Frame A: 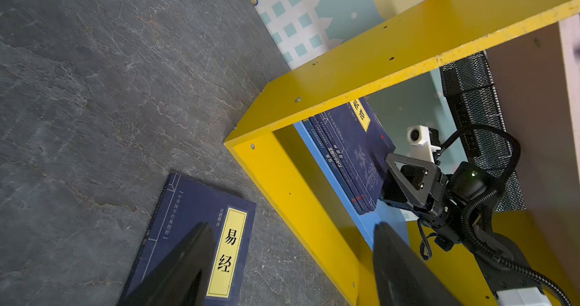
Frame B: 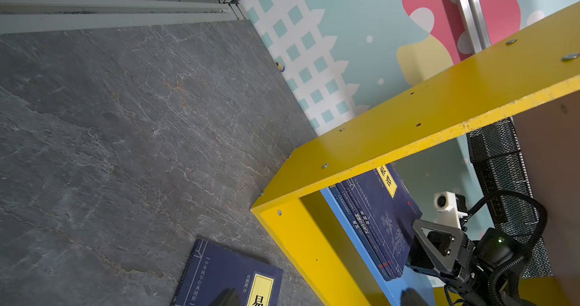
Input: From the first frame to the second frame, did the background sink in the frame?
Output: yes
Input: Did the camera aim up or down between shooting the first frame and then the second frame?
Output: up
